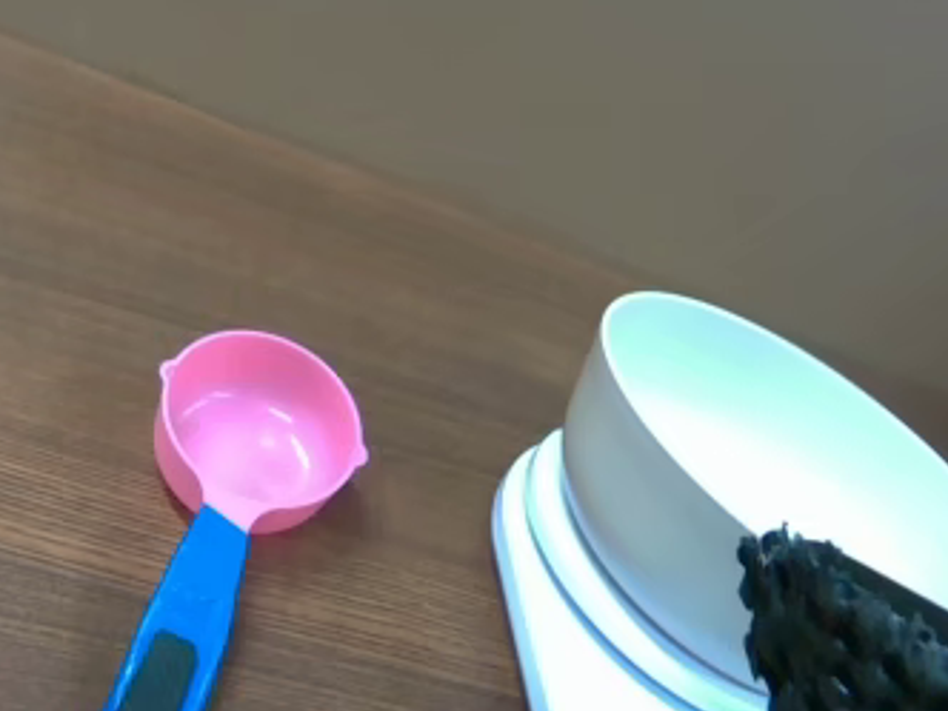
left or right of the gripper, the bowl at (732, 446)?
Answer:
right
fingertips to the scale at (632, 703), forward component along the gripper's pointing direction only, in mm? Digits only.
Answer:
138
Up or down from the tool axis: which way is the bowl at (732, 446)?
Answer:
down
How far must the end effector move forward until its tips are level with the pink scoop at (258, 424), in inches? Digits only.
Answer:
9.0
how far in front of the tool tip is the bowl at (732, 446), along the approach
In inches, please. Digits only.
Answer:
10.1
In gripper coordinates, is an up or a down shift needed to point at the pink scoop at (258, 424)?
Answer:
down
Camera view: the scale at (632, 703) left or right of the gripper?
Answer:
right
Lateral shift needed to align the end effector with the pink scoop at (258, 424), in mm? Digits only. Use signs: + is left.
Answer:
+32
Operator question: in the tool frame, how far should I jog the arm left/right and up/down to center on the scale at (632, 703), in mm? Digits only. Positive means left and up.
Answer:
[-97, -195]
